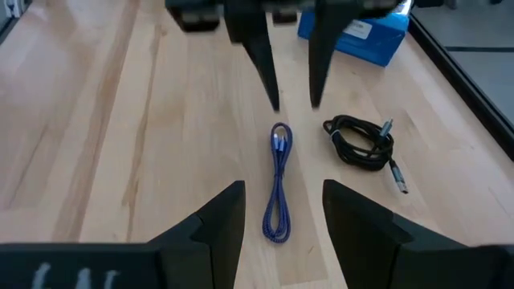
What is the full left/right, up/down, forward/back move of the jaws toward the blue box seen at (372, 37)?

6.9 in right; 2.9 in up; 13.9 in forward.

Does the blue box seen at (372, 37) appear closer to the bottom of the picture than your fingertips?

No.

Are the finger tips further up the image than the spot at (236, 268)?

Yes.

